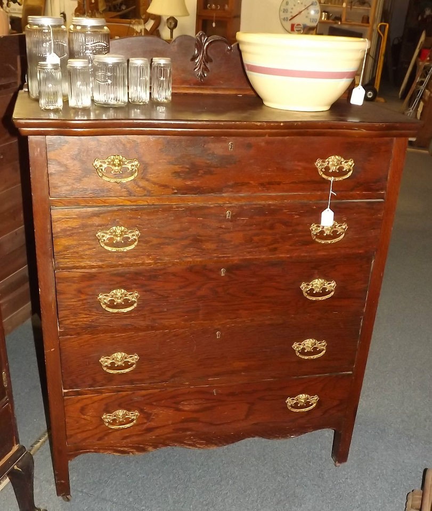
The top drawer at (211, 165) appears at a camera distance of 1.82 meters.
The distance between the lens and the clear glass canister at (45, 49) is 1.89 meters.
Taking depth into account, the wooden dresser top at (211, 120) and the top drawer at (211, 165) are 0.10 meters apart.
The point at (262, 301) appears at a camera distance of 2.00 meters.
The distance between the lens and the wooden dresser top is 1.77 meters.
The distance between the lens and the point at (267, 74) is 1.90 meters.
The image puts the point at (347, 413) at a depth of 2.21 meters.
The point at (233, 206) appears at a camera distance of 1.87 meters.
